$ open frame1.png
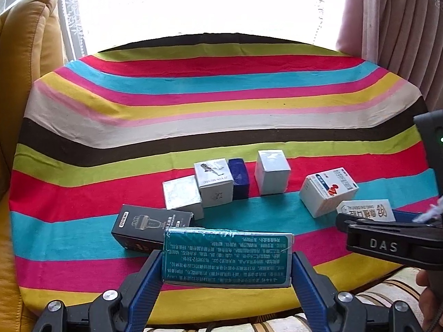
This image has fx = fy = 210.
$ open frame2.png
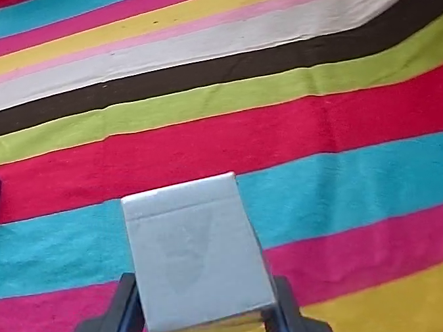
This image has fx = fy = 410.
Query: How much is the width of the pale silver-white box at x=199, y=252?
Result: 3.1 centimetres.
